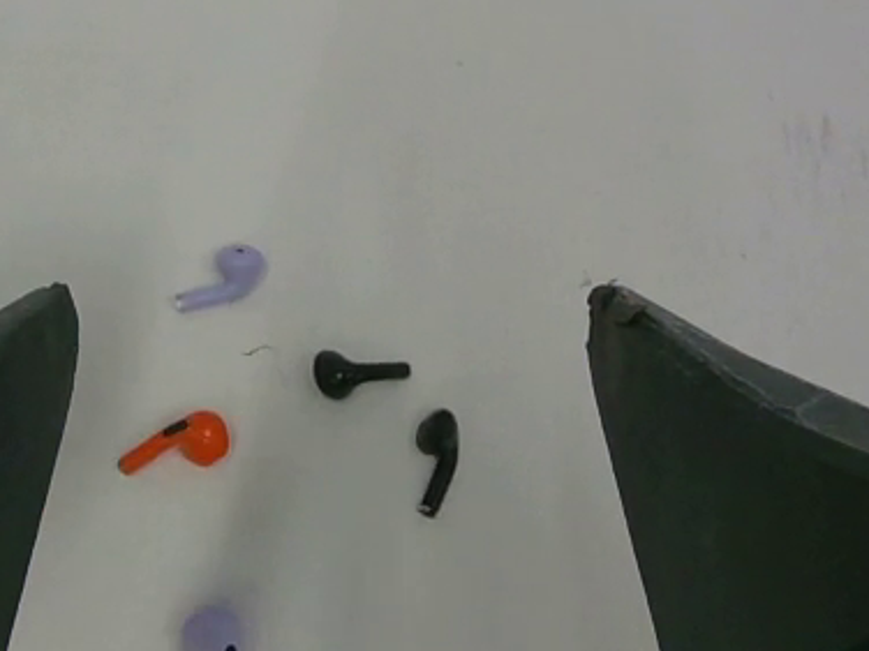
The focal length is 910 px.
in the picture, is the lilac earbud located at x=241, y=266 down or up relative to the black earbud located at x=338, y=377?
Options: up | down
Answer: up
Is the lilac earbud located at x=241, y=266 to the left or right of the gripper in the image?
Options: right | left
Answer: left
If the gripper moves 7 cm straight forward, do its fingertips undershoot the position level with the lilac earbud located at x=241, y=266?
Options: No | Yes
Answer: Yes
